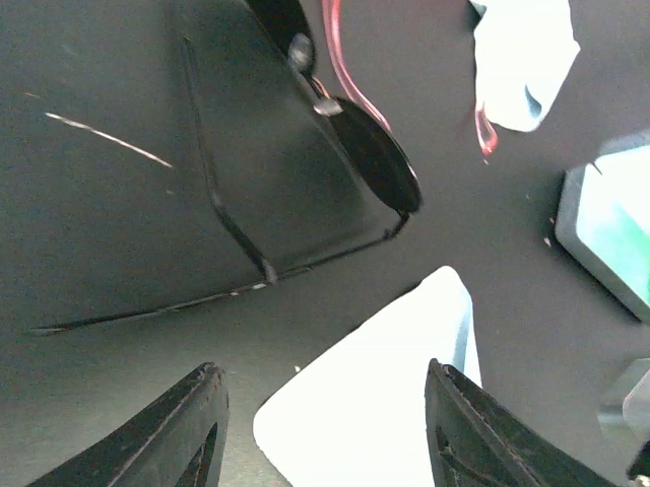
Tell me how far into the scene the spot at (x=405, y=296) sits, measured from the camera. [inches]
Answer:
About 8.1 inches.
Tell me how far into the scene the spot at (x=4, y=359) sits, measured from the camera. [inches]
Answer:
About 4.7 inches.
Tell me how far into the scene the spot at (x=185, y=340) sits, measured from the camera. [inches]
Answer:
About 5.8 inches.
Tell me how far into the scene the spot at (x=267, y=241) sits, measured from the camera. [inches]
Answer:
About 6.7 inches.
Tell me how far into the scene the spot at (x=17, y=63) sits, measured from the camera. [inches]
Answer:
About 5.1 inches.
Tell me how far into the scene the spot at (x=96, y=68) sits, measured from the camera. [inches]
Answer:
About 5.6 inches.
